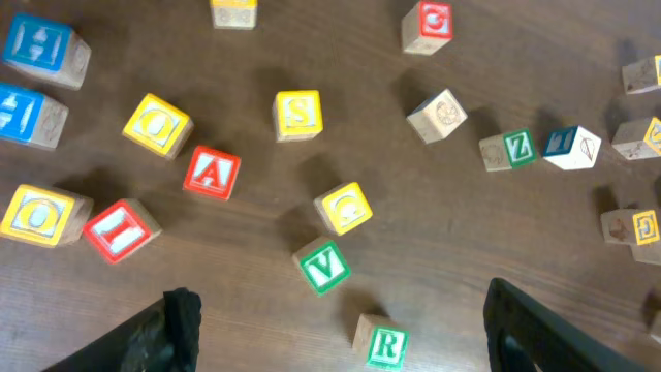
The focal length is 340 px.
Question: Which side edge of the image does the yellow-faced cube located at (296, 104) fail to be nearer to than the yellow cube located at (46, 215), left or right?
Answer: Left.

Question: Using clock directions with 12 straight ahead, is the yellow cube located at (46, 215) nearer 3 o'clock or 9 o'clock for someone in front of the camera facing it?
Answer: 3 o'clock.

